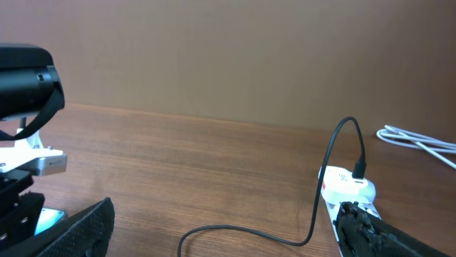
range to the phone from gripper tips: 33cm
